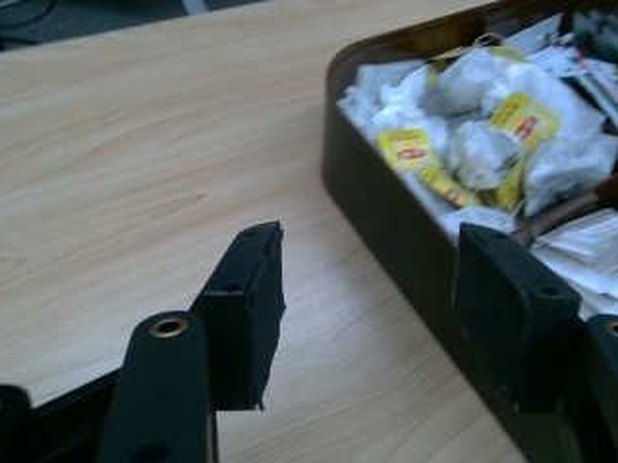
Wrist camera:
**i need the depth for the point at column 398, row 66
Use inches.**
roughly 9.3 in

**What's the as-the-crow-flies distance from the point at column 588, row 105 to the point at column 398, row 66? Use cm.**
roughly 10.1 cm

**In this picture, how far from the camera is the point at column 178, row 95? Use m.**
roughly 0.285 m

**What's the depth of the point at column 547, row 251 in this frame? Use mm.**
roughly 191 mm

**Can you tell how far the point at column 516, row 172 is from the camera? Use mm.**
roughly 189 mm

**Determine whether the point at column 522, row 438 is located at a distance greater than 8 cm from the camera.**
yes

